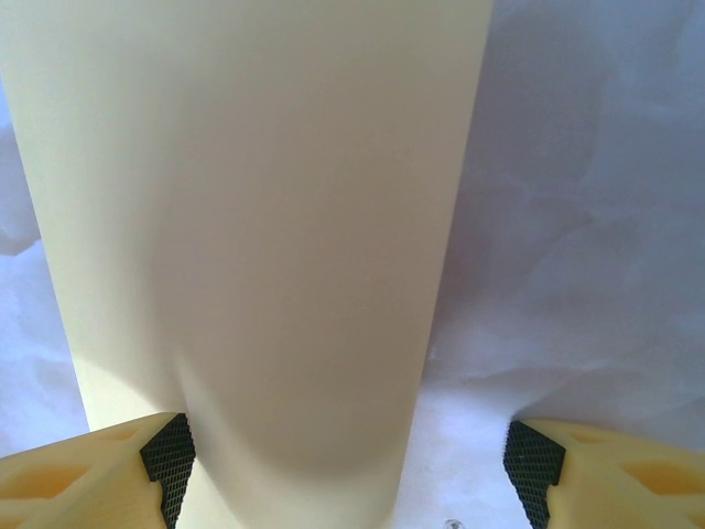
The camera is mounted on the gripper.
How much more must the gripper move forward for its fingers to be level with the pale paper at (253, 222)? (Unit: cm) Round it.
=> ~1 centimeter
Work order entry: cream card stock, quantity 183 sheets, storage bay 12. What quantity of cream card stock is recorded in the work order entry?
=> The recorded quantity is 183 sheets.
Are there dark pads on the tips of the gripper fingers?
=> Yes, there are.
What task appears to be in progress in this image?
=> The open gripper appears to be positioned to handle the cream-coloured piece.
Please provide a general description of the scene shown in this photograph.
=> A smooth, cream-coloured flat or gently curved piece lies over a pale, wrinkled surface with a bluish tint. Two yellow gripper fingers with dark, textured pads enter from the lower left and lower right corners. Soft shadows fall across both the cream piece and the surface.
How should I move — left/right, up/down — so the gripper aims at the pale paper at (253, 222)? (Unit: cm) Round it.
=> left 2 centimeters, then up 4 centimeters
